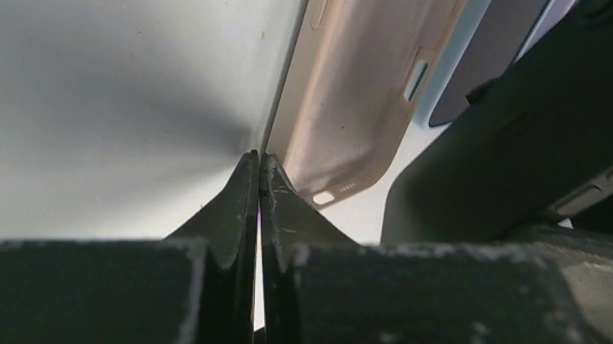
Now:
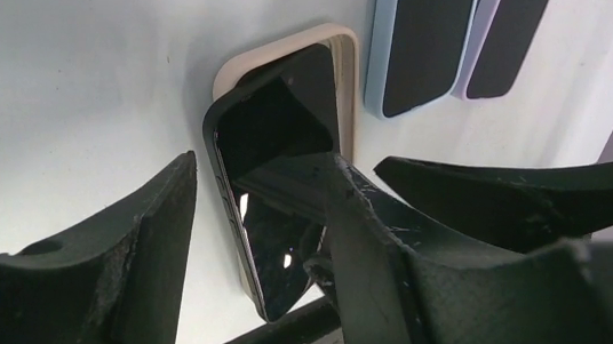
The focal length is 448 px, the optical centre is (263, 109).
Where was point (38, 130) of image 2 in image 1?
[98, 107]
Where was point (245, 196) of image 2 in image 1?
moved
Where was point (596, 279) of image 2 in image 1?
on the gripper
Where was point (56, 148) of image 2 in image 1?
[114, 131]
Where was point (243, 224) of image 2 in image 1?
moved
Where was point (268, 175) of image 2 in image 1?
moved
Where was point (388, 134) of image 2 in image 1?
[423, 142]
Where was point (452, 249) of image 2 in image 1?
on the gripper
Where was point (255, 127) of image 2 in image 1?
moved
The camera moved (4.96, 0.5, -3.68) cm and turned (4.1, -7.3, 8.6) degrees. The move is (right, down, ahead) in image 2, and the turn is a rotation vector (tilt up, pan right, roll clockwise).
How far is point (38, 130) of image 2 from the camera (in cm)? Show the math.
In image 1: (98, 107)
Lens distortion: small
With the camera's turn undone = (98, 107) rotated by (-4.1, 7.3, -8.6) degrees = (163, 158)
Parallax in x = 163 - 38 = 125 px
Pixels from centre = 163 - 263 = -100 px
Depth = (focal length × move right - pixels from centre × move ahead) / parallax = (448 × 4.96 - (-100) × (-3.68)) / 125 = (2222.08 - 368) / 125 = 1854.08 / 125 = 14.8 cm
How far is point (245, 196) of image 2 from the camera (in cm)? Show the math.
In image 1: it moved, so can't triangulate
Depth ≈ 19.1 cm
